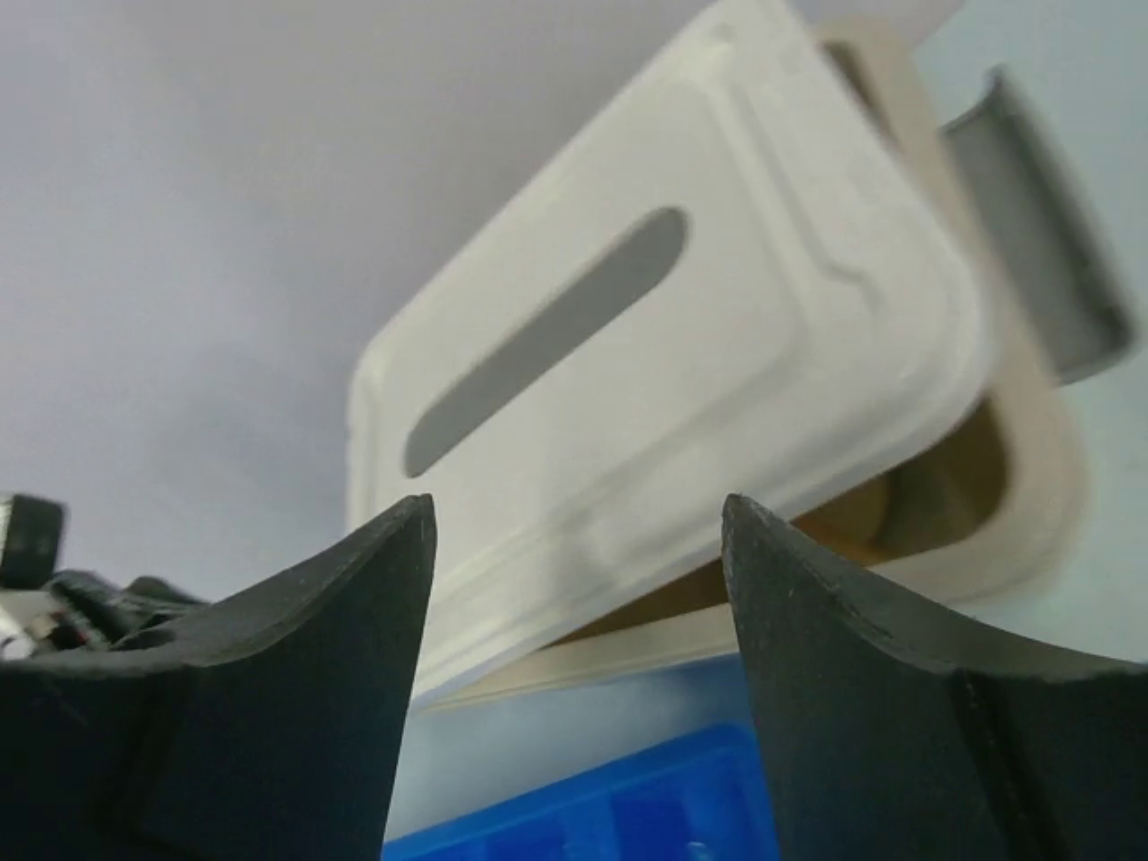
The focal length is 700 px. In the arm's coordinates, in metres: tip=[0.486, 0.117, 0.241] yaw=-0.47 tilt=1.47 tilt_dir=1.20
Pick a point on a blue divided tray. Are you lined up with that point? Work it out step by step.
Blue divided tray: pixel (687, 799)
Spot straight below the gripper: (729, 577)
Error right in the image ≈ -0.115 m
Error up in the image ≈ -0.041 m
Image right, in the arm's axes = (cos(yaw), sin(yaw)) = (cos(-0.47), sin(-0.47)) = (0.892, -0.453)
Image up, in the arm's axes = (-sin(yaw), cos(yaw)) = (0.453, 0.892)
Move = error right * image right + error up * image up = -0.115 * (0.892, -0.453) + (-0.041) * (0.453, 0.892) = (-0.121, 0.016) m
Goal = tip + move = (0.486, 0.117) + (-0.121, 0.016) = (0.365, 0.133) m
Distance to move = sqrt((-0.121)^2 + 0.016^2) = 0.122 m
Lined up (within 0.02 m)? 0.122 >= 0.02, so no
